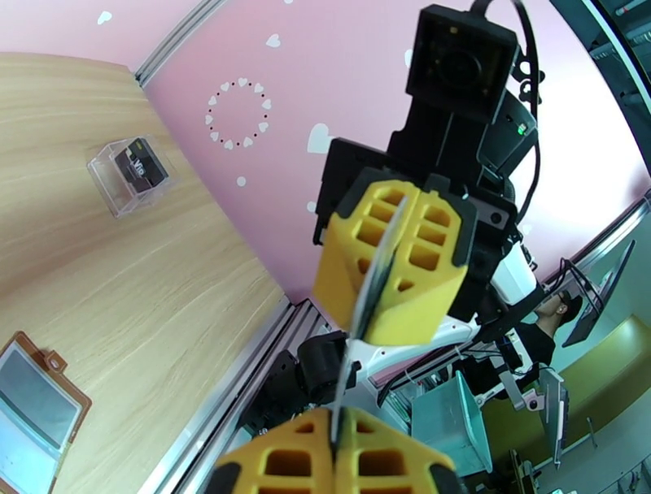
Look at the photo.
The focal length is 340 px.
Compared with point (92, 127), is point (230, 105) closer to the camera?

no

Quick sanity check: point (89, 91) more than 200 mm out from the camera?

yes

Straight-line distance, point (187, 139) to point (230, 105)? Tell me briefly.

I'd say 135 mm.

